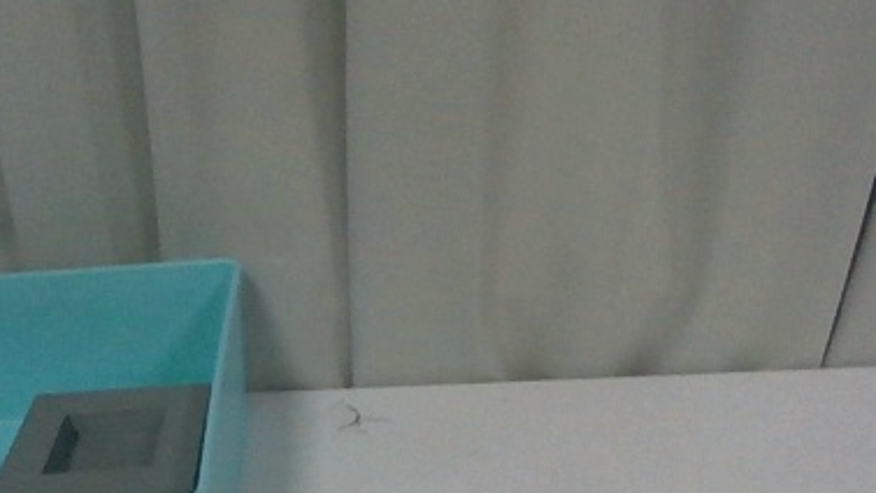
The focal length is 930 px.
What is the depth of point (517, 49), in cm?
49.7
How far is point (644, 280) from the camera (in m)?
0.588
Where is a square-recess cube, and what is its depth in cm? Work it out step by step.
Pixel: (112, 447)
Edges: (9, 456), (201, 442)
Apparent size = √((201 - 9)² + (456 - 442)²) = 193 px
True size ≈ 8.9 cm
Depth = focal length × true size / apparent size = 930 × 8.9 / 193 = 42.9 cm
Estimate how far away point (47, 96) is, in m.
0.505
